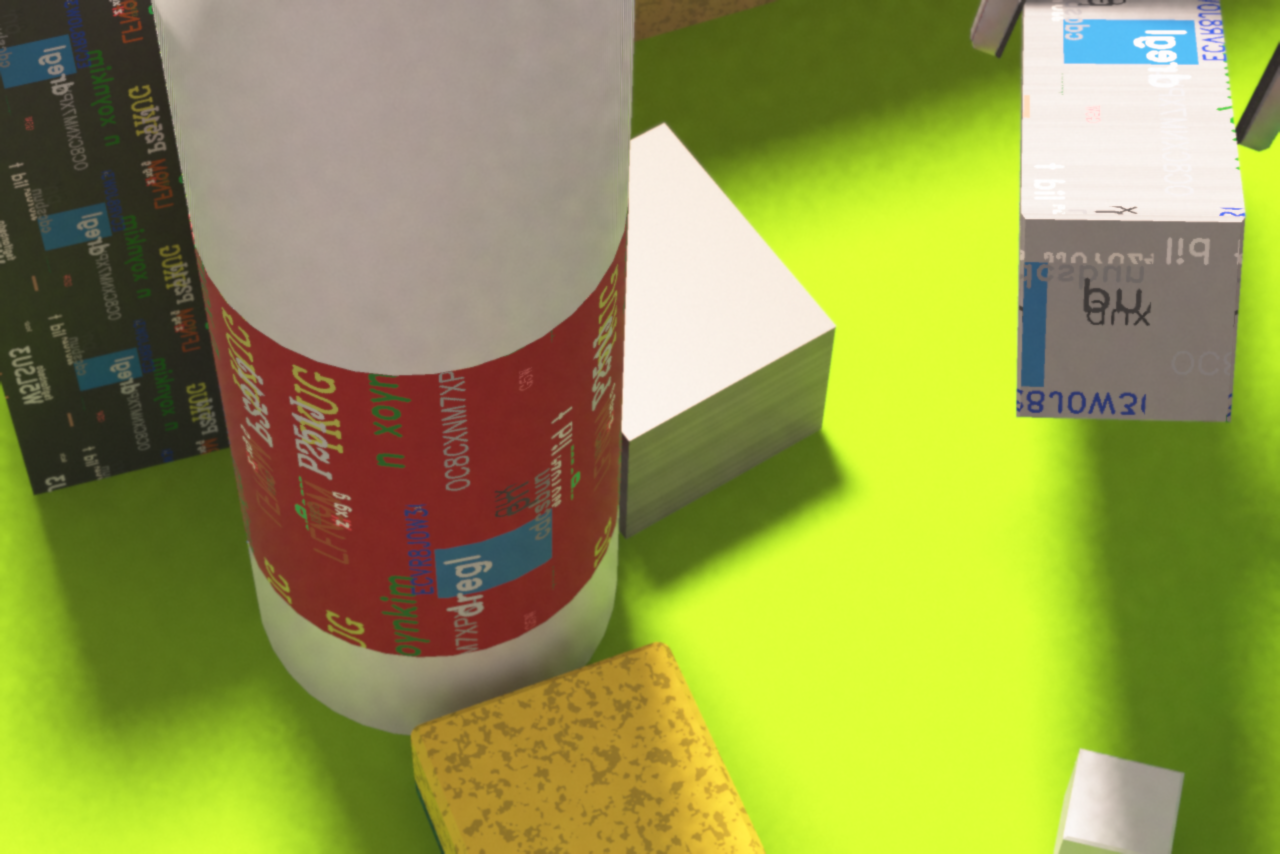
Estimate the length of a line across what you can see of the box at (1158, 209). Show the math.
Real size ≈ 4.2 cm
Edges: (1019, 208), (1244, 211)
Size in pixels = √((1244 − 1019)² + (211 − 208)²) = 225 px
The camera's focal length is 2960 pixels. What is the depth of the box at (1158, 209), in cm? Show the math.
Distance from the camera = focal length × real size ÷ size in pixels = 2960 × 4.2 ÷ 225 = 55.3 cm
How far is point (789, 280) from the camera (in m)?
0.718
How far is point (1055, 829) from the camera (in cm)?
69.1
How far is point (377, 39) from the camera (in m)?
0.497
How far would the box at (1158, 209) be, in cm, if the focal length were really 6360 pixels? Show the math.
Distance from the camera = focal length × real size ÷ size in pixels = 6360 × 4.2 ÷ 225 = 118.7 cm
